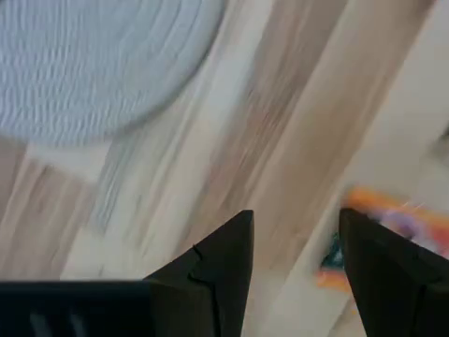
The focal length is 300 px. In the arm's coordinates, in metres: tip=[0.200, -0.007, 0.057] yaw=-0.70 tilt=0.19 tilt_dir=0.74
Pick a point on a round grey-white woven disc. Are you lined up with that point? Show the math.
Round grey-white woven disc: pixel (83, 62)
Where the gripper would land: (285, 184)
Offset right in the image ≈ -0.107 m
Offset up in the image ≈ 0.068 m
Image right, in the arm's axes = (cos(yaw), sin(yaw)) = (cos(-0.70), sin(-0.70)) = (0.765, -0.644)
Image up, in the arm's axes = (-sin(yaw), cos(yaw)) = (0.644, 0.765)
Move = offset right * image right + offset up * image up = -0.107 * (0.765, -0.644) + 0.068 * (0.644, 0.765) = (-0.038, 0.121) m
Target = tip + move = (0.200, -0.007) + (-0.038, 0.121) = (0.162, 0.114) m
Distance to move = sqrt((-0.038)^2 + 0.121^2) = 0.127 m
Lined up (within 0.02 m)? 0.127 >= 0.02, so no
